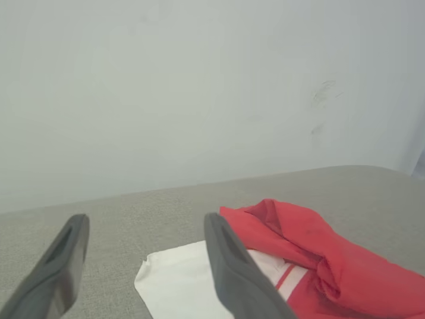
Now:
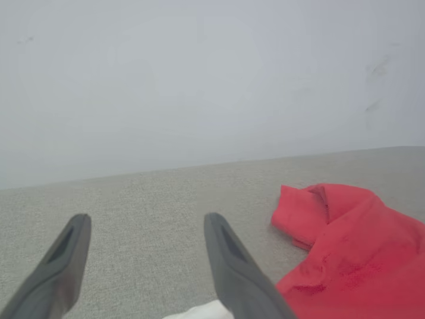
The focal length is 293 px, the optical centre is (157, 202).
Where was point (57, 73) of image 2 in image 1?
[6, 103]
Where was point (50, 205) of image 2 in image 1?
out of view
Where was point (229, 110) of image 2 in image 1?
[181, 136]
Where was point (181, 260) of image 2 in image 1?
[115, 289]
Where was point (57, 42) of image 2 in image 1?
[5, 73]
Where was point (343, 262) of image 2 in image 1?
hidden
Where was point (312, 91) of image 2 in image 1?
[259, 117]
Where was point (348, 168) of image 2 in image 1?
[289, 189]
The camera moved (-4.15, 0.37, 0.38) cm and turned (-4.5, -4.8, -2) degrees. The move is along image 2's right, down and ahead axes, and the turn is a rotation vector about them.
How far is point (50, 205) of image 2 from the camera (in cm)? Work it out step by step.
Match in image 1: out of view, so can't triangulate
Depth ≈ 37.4 cm
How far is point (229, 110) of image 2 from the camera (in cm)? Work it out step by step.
Match in image 1: (181, 136)
Lens distortion: small
Without the rotation = (181, 136) rotated by (4.5, 4.8, 2) degrees = (210, 112)
Shift in x = 210 - 229 = -19 px
Pixels from centre = 210 - 157 = 53 px
Depth = (focal length * move right - pixels from centre * move ahead) / shift = (293 * (-4.15) - 53 * 0.38) / (-19) = (-1215.95 - 20.14) / (-19) = -1236.09 / (-19) = 65.1 cm
